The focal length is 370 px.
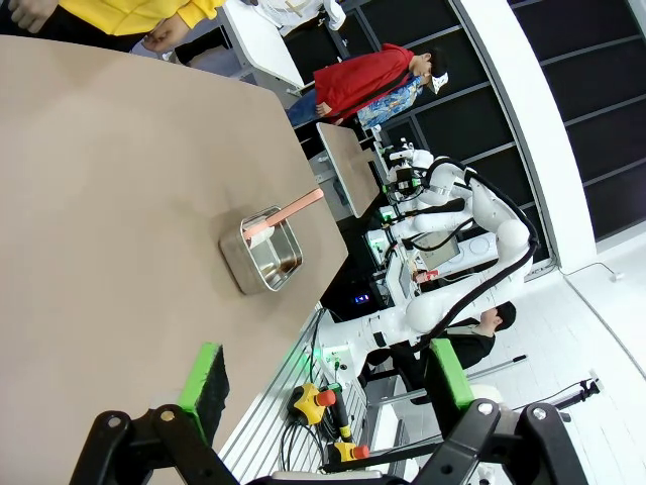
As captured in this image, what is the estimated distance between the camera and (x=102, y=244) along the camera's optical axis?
0.366m

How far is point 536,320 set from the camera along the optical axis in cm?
363.2

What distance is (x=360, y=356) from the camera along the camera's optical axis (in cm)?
107.8

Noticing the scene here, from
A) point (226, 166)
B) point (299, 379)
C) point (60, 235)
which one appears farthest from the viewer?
point (299, 379)

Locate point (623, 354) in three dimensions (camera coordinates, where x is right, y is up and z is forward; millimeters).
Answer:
(2724, -957, 2413)

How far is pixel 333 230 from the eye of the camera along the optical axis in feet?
3.783

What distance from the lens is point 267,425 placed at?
73.8cm

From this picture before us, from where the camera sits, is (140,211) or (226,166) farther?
(226,166)

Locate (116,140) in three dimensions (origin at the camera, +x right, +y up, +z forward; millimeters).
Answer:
(-280, 146, 430)

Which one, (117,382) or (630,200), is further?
(630,200)

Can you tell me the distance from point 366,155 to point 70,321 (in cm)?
291.2

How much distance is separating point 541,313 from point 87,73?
4485 millimetres

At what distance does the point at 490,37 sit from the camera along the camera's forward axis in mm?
3575

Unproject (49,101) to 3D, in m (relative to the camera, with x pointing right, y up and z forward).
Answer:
(-0.330, 0.177, 0.331)

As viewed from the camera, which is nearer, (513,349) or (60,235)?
(60,235)

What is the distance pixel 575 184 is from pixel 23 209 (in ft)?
16.719

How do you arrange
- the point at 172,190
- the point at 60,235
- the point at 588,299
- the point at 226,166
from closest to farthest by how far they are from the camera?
the point at 60,235 < the point at 172,190 < the point at 226,166 < the point at 588,299

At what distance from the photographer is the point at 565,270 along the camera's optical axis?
4.204m

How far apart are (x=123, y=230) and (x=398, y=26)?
15.029 feet

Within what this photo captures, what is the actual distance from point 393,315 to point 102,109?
0.900 meters

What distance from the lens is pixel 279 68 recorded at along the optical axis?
4.306ft

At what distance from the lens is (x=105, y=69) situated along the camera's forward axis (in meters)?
0.437

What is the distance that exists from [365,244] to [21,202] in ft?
6.325
